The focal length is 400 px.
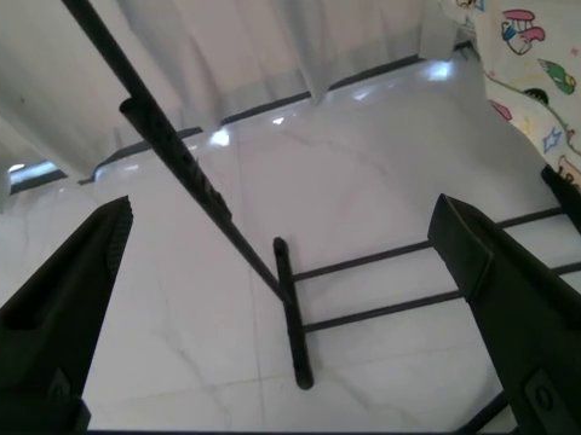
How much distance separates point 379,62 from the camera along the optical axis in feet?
4.408

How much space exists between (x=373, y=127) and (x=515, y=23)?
2.677 ft

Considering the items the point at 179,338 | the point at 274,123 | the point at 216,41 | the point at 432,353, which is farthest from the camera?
the point at 274,123

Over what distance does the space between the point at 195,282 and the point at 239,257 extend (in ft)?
0.487

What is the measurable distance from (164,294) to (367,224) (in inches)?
24.72

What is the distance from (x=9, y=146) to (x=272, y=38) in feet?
3.504

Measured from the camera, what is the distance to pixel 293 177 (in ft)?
4.130

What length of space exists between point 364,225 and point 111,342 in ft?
2.639

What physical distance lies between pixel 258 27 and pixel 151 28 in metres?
0.319

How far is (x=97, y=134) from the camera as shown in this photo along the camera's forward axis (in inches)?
55.95

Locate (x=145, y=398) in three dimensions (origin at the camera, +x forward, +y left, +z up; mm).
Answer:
(999, 382, -480)

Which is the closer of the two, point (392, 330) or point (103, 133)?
point (392, 330)

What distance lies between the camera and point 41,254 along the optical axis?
1.341m

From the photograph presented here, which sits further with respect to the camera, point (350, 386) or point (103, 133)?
point (103, 133)

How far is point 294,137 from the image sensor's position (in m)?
1.338

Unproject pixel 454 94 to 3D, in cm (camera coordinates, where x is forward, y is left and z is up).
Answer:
(126.5, -50.2, 37.9)

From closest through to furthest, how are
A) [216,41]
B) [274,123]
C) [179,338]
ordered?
1. [179,338]
2. [216,41]
3. [274,123]

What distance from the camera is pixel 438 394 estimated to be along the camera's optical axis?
0.868 metres

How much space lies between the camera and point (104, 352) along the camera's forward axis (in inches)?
42.67

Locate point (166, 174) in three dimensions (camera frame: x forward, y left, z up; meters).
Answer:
(1.394, 0.451, 0.156)

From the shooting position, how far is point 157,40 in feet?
3.772

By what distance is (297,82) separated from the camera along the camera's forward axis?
1.366 meters

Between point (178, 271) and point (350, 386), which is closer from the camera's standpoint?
point (350, 386)
